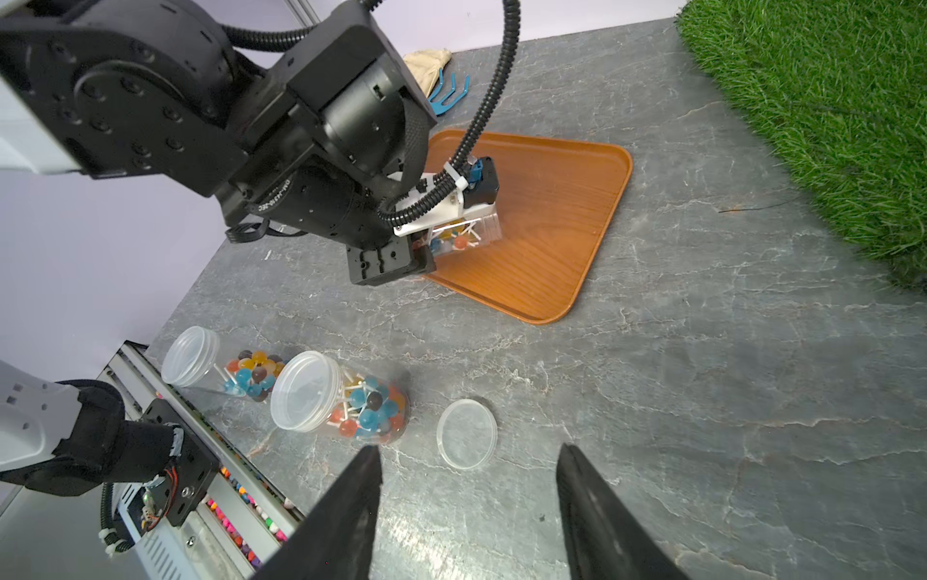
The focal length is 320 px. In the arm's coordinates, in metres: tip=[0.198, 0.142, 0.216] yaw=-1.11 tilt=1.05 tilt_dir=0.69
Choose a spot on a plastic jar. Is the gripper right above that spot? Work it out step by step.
Plastic jar: pixel (336, 401)
Where the gripper would land: (562, 486)
Error right in the image ≈ -0.148 m
Error up in the image ≈ 0.049 m
Image right, in the arm's axes = (cos(yaw), sin(yaw)) = (cos(-1.11), sin(-1.11)) = (0.445, -0.896)
Image up, in the arm's axes = (-sin(yaw), cos(yaw)) = (0.896, 0.445)
Move = error right · image right + error up · image up = -0.148 · (0.445, -0.896) + 0.049 · (0.896, 0.445) = (-0.022, 0.154) m
Goal = tip + move = (0.198, 0.142) + (-0.022, 0.154) = (0.176, 0.296) m
Distance to move = √((-0.022)² + 0.154²) = 0.156 m
Lined up (within 0.02 m)? 0.156 ≥ 0.02, so no
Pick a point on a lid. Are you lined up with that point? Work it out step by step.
Lid: pixel (468, 421)
Where the gripper would land: (562, 486)
Error right in the image ≈ -0.078 m
Error up in the image ≈ 0.049 m
Image right, in the arm's axes = (cos(yaw), sin(yaw)) = (cos(-1.11), sin(-1.11)) = (0.445, -0.896)
Image up, in the arm's axes = (-sin(yaw), cos(yaw)) = (0.896, 0.445)
Move = error right · image right + error up · image up = -0.078 · (0.445, -0.896) + 0.049 · (0.896, 0.445) = (0.009, 0.092) m
Goal = tip + move = (0.198, 0.142) + (0.009, 0.092) = (0.207, 0.234) m
Distance to move = √(0.009² + 0.092²) = 0.092 m
Lined up (within 0.02 m)? 0.092 ≥ 0.02, so no
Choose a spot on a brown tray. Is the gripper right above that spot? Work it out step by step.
Brown tray: pixel (561, 180)
Where the gripper would land: (562, 486)
Error right in the image ≈ 0.042 m
Error up in the image ≈ 0.295 m
Image right, in the arm's axes = (cos(yaw), sin(yaw)) = (cos(-1.11), sin(-1.11)) = (0.445, -0.896)
Image up, in the arm's axes = (-sin(yaw), cos(yaw)) = (0.896, 0.445)
Move = error right · image right + error up · image up = 0.042 · (0.445, -0.896) + 0.295 · (0.896, 0.445) = (0.283, 0.094) m
Goal = tip + move = (0.198, 0.142) + (0.283, 0.094) = (0.481, 0.236) m
Distance to move = √(0.283² + 0.094²) = 0.298 m
Lined up (within 0.02 m)? 0.298 ≥ 0.02, so no
